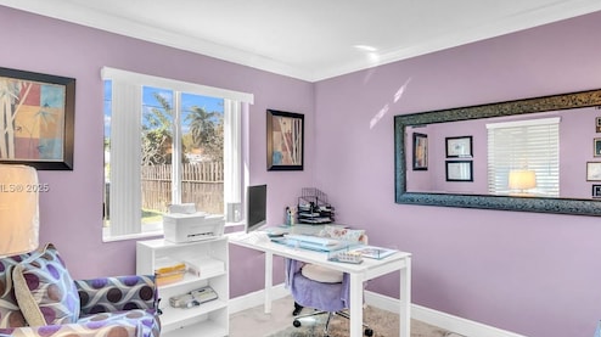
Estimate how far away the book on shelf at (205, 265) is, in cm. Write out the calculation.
Edge pixels: (187, 267), (225, 265)
Real size: about 31.8 cm
Size in the image = sqrt((225 - 187)^2 + (267 - 265)^2) = 38 px
Focal length: about 370 px
Distance from the camera = focal length * real size / size in the image = 370 * 31.8 / 38 = 309.6 cm
